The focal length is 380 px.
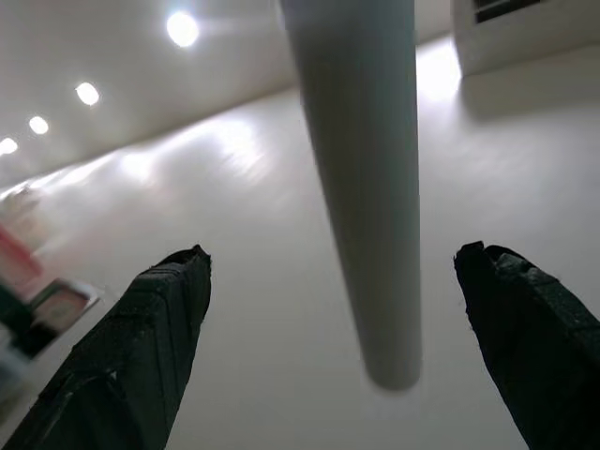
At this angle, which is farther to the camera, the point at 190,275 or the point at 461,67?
the point at 461,67

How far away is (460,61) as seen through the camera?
0.454 metres

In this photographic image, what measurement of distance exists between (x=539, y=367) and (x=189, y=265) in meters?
0.073

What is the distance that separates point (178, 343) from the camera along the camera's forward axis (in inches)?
3.04

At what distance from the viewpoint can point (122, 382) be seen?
0.059 metres

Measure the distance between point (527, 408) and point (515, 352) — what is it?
1.0 centimetres

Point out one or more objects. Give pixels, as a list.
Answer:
- white leg [361,169]

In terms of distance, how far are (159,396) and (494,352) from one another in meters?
0.069

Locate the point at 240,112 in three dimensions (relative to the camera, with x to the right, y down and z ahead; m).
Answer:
(-0.124, -0.228, 0.793)

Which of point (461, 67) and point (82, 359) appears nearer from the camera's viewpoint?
point (82, 359)

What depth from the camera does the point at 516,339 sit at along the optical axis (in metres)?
0.074

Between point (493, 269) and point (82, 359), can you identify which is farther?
point (493, 269)

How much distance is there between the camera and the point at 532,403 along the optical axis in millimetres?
71

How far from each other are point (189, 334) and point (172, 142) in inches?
30.95

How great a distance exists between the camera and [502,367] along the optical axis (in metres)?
0.080

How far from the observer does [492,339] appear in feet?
0.272

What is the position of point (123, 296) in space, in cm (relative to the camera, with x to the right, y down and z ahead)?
(-3.4, 1.4, 7.4)

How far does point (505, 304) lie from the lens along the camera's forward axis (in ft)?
0.257
